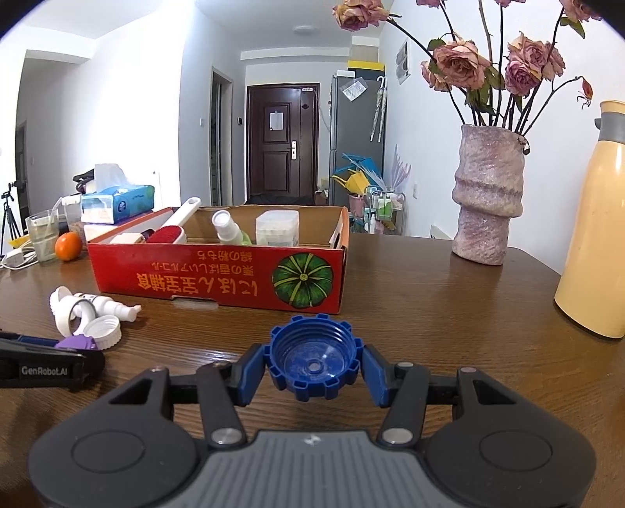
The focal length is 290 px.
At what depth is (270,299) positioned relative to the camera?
0.961ft

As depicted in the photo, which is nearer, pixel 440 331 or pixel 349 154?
pixel 440 331

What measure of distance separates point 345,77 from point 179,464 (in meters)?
3.181

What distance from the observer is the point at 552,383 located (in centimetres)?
18.3

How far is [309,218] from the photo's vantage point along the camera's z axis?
477mm

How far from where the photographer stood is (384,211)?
1831 millimetres

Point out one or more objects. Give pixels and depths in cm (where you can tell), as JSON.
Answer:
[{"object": "clear plastic container", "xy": [277, 228]}, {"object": "blue cap", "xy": [312, 362], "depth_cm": 14.4}, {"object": "pink vase", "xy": [488, 203], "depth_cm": 39.9}, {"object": "red cardboard box", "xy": [218, 274], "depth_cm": 28.5}, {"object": "spray bottle", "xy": [229, 230], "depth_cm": 25.3}, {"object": "white handle", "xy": [188, 210], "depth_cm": 45.1}]

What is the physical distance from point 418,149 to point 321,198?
2753 millimetres

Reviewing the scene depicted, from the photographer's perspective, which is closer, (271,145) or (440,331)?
(440,331)

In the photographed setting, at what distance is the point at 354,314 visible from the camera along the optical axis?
297 millimetres

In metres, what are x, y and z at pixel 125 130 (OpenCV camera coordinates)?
(-1.933, -1.555, 2.211)

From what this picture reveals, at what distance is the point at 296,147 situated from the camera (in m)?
4.280

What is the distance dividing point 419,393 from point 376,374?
1.20 inches

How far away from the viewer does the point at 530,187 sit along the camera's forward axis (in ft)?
1.921

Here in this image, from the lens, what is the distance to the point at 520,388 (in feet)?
0.607

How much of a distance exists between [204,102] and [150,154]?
956mm

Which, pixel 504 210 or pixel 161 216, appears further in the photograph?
pixel 161 216

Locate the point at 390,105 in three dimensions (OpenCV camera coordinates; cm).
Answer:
(72.2, -166.9, 231.3)
